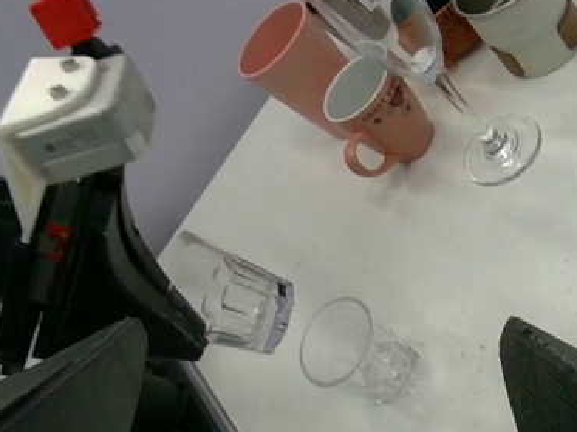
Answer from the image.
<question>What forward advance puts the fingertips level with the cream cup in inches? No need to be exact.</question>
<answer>13 inches</answer>
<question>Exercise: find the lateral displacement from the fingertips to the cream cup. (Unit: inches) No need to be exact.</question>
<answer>6 inches to the right</answer>
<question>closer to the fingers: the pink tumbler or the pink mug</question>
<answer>the pink mug</answer>
